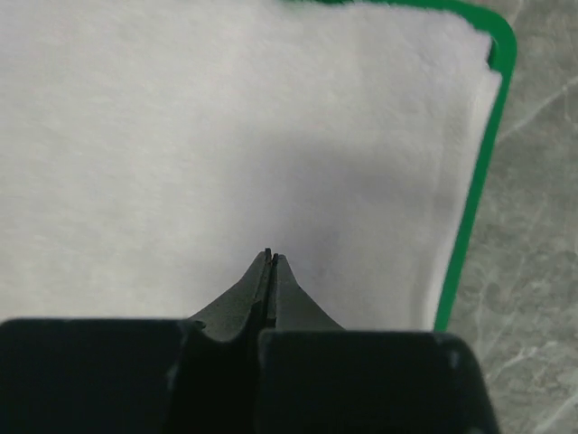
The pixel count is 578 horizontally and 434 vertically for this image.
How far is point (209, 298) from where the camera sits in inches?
6.45

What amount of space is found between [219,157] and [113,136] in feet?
0.155

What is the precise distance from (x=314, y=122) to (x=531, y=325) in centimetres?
21.2

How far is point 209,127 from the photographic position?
0.154 m

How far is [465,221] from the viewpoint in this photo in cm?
17.2

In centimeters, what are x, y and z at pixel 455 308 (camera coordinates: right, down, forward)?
(11.3, 6.0, 23.6)

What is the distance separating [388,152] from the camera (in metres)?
0.166

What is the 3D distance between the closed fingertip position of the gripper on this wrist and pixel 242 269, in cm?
2.3

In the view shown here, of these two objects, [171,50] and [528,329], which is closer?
[171,50]

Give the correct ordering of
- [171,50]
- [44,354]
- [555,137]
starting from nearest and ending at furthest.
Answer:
[44,354] → [171,50] → [555,137]

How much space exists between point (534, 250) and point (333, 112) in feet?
0.589

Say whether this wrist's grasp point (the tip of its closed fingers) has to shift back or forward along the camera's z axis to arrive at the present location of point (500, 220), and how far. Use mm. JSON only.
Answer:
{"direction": "forward", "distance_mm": 84}

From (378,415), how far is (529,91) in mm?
268

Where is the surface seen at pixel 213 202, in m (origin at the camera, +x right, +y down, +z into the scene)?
(-0.034, -0.007, 0.160)

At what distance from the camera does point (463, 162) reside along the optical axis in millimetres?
163

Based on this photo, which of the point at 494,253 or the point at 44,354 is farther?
the point at 494,253

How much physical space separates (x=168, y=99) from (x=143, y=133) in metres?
0.018

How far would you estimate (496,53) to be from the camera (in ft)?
0.523

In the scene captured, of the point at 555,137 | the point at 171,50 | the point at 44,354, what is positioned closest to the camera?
the point at 44,354

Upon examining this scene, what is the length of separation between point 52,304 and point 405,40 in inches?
7.64

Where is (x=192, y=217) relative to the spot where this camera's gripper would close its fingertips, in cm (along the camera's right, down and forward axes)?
(-3.7, -1.9, 1.1)

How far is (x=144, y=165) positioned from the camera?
0.511 feet

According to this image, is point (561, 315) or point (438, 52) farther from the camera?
point (561, 315)

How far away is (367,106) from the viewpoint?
15.9 centimetres

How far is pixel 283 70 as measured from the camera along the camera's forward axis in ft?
0.499

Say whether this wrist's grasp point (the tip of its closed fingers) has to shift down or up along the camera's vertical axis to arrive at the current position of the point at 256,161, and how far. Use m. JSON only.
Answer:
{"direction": "up", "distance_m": 0.044}

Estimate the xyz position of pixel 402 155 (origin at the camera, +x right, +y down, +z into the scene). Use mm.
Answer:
(54, -30, 166)
